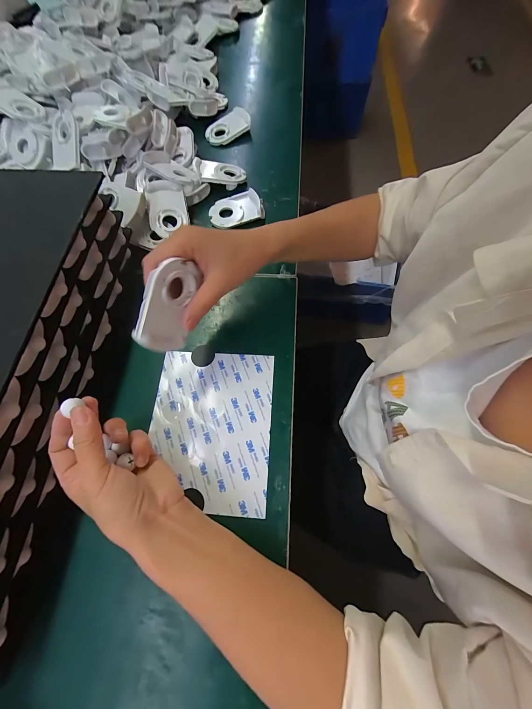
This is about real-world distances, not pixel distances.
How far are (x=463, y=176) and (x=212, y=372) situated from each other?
0.299m

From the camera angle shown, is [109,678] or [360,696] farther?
[109,678]

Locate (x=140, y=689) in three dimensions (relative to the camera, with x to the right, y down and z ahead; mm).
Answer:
(-107, 286, 229)

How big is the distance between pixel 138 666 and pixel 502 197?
47.8 centimetres

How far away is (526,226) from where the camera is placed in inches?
7.31

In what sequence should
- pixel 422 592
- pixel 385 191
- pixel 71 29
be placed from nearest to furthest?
pixel 385 191
pixel 422 592
pixel 71 29

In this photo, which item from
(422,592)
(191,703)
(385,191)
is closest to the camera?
(191,703)

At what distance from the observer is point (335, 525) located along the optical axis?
425 millimetres

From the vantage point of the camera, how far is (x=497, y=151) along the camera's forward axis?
0.190 meters

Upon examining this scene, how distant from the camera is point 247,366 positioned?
0.328 m

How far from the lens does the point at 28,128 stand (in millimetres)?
432

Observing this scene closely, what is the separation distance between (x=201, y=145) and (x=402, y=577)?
79.0cm

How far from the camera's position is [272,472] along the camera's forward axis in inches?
11.14

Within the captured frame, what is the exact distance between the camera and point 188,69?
1.862 feet

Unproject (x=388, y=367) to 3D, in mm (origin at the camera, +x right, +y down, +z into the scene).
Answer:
(134, 15, 294)

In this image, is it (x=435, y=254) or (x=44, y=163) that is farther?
(x=44, y=163)

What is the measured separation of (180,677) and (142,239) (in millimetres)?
496

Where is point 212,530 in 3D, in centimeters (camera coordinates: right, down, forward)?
(-4.5, 14.8, 22.5)

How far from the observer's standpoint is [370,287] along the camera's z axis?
1070mm

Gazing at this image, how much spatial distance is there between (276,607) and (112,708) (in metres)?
0.169

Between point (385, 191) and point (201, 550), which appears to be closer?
point (201, 550)

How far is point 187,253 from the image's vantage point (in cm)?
23.8
